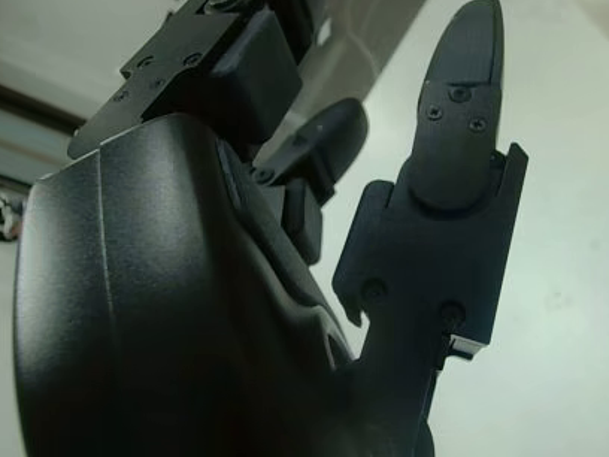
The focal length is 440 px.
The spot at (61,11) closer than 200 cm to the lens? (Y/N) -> N
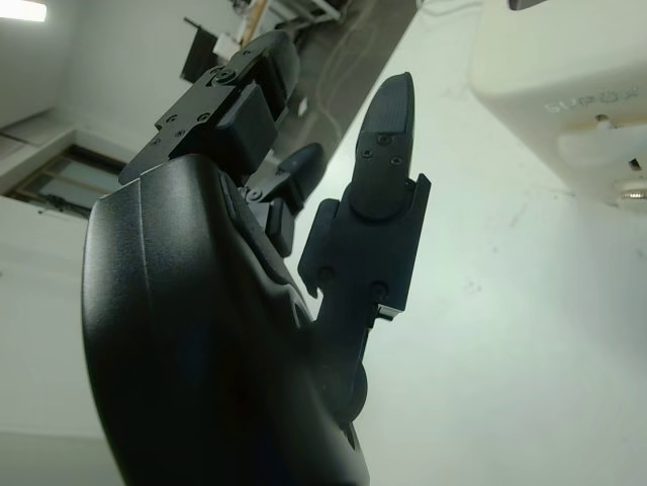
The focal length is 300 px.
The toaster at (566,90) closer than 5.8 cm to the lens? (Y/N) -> N
